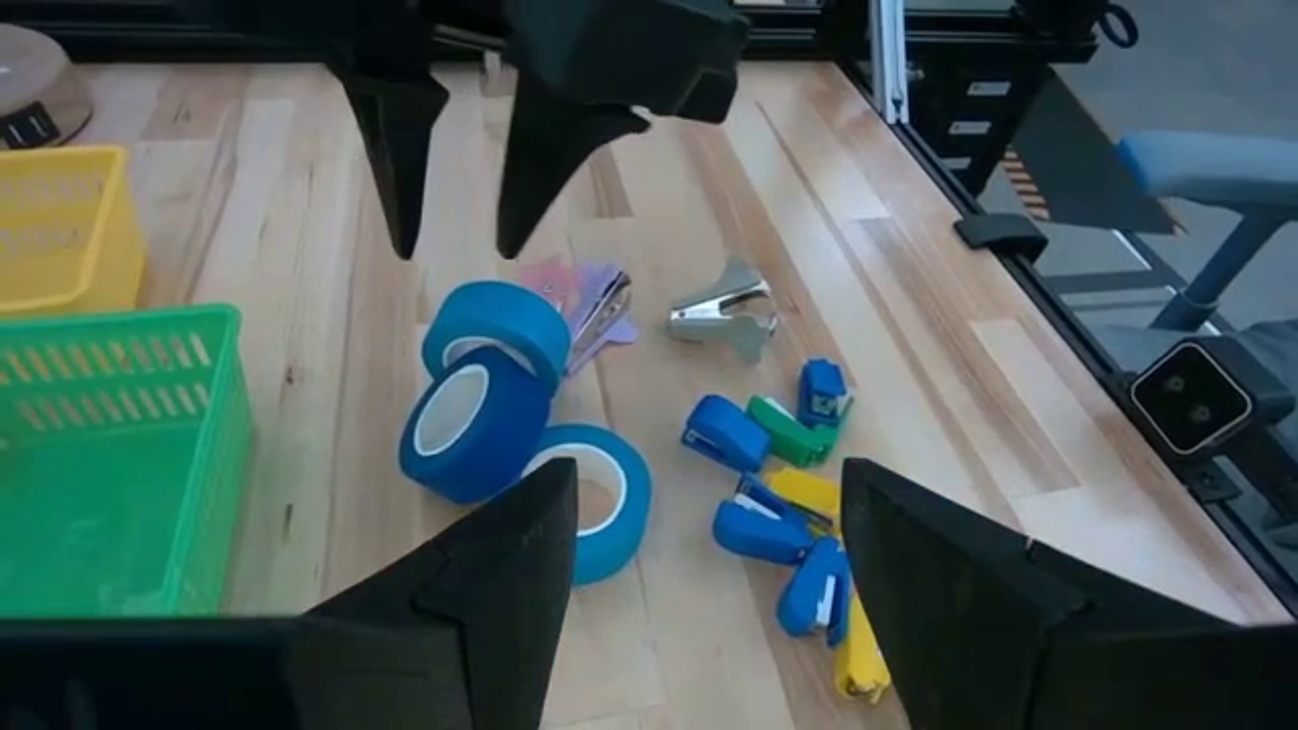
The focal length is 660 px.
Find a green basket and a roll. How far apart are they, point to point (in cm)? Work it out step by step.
Green basket: at (124, 394), depth ~ 27.3 cm
Roll: at (615, 487), depth ~ 27.1 cm
Offset across the image ~ 21.0 cm
Depth offset = 27.3 - 27.1 = 0.2 cm
Total distance = sqrt(offset across the image**2 + depth offset**2) = sqrt(21.0**2 + 0.2**2) = 21.0 cm
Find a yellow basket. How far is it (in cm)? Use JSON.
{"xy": [69, 226], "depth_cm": 32.9}
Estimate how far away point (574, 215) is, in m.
0.413
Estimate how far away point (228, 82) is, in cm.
47.5
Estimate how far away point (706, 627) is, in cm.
25.5
